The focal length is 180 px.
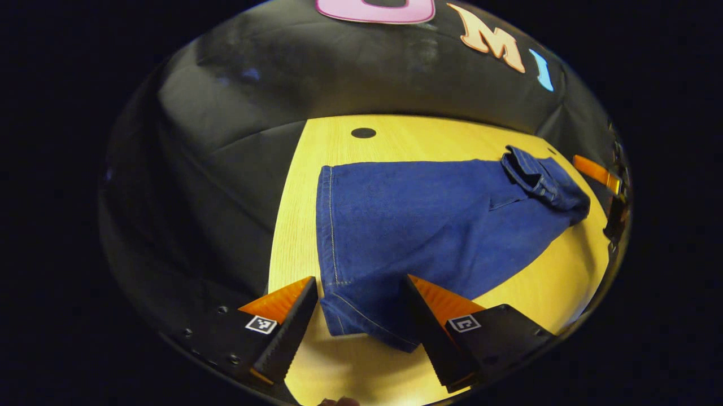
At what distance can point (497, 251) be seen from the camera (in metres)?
0.17

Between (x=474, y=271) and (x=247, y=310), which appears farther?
(x=474, y=271)

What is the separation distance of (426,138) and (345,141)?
0.607ft

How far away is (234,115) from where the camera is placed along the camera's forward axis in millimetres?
330

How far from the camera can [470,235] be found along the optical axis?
0.18m

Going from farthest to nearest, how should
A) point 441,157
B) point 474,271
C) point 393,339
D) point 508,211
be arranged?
point 441,157, point 508,211, point 474,271, point 393,339

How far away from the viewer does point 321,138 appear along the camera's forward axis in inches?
13.89

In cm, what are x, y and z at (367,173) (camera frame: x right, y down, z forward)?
(0.9, -5.6, 26.9)

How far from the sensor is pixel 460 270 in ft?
0.52

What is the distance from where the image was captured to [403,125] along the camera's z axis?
411mm

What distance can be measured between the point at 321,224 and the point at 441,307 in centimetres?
16.0

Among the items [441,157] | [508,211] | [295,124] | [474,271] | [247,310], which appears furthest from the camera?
[295,124]

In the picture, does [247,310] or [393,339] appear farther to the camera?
[393,339]

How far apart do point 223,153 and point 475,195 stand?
641 mm

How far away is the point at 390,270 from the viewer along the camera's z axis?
0.539 ft

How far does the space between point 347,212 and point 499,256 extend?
0.20m

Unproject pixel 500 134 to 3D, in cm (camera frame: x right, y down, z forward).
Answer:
(49.3, -29.2, 45.2)

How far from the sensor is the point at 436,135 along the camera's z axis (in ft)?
1.27

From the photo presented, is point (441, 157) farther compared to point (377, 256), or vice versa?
point (441, 157)

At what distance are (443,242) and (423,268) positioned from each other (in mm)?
44

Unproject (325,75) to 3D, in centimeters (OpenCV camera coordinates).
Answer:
(-8.5, -34.9, 30.9)

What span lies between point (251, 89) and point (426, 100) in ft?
1.53

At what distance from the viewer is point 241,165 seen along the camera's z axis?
466 millimetres
